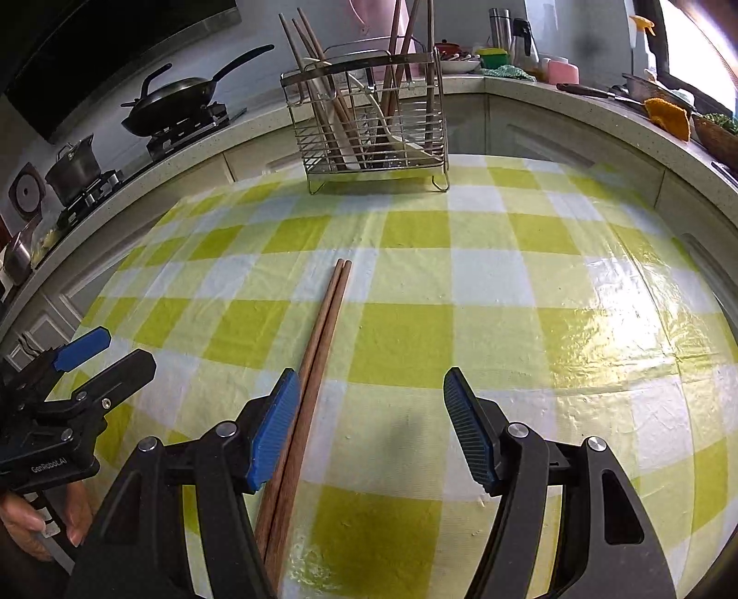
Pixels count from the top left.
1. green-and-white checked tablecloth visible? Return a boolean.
True
